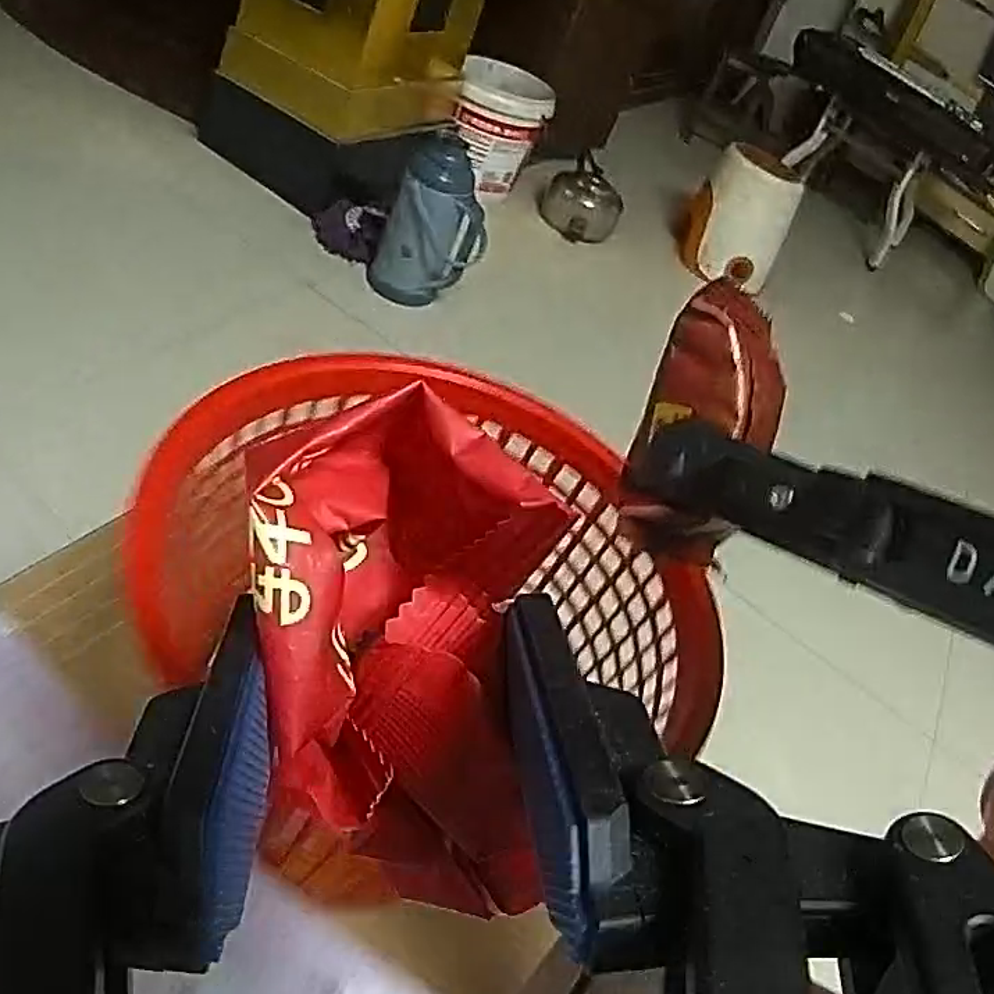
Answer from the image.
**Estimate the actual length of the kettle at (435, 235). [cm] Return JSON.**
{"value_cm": 36.3}

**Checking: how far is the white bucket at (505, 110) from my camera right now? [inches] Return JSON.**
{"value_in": 86.6}

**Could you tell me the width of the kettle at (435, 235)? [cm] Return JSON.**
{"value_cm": 20.8}

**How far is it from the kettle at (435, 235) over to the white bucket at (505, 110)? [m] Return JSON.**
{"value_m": 0.651}

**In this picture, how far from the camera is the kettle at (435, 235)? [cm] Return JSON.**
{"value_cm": 176.4}

